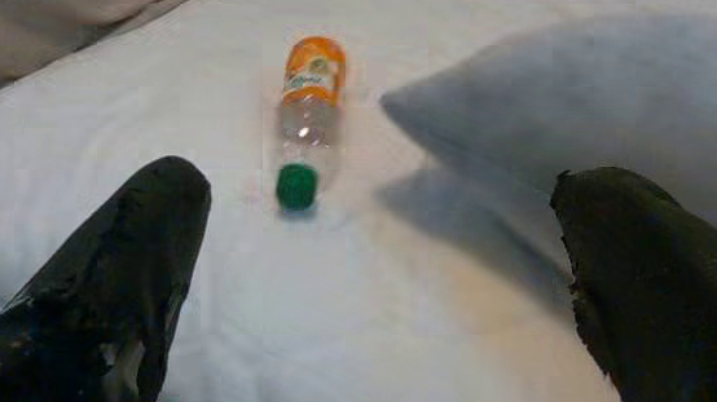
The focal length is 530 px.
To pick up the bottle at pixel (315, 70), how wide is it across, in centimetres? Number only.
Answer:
4.9
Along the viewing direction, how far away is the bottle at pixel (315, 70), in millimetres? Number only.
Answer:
455
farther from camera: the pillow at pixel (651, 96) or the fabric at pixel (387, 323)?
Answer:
fabric
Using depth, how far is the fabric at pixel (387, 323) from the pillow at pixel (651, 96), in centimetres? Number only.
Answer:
19.9
